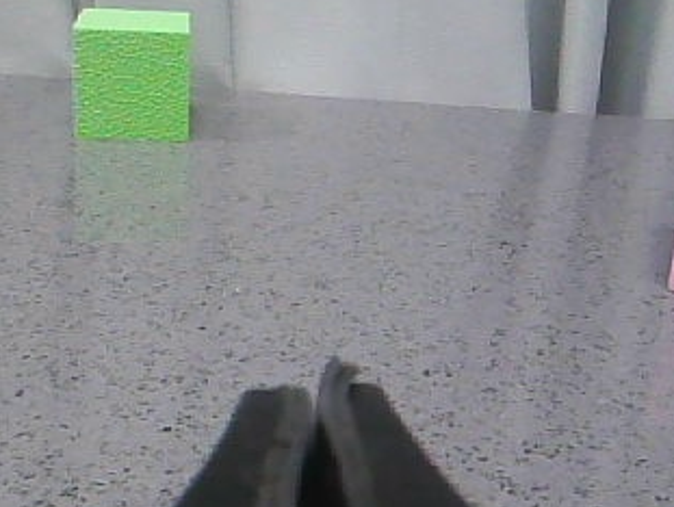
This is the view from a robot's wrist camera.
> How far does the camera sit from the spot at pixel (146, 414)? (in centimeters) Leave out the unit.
31.4
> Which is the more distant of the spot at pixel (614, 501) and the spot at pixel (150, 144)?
spot at pixel (150, 144)
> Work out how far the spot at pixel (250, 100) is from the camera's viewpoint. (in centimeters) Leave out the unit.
67.3
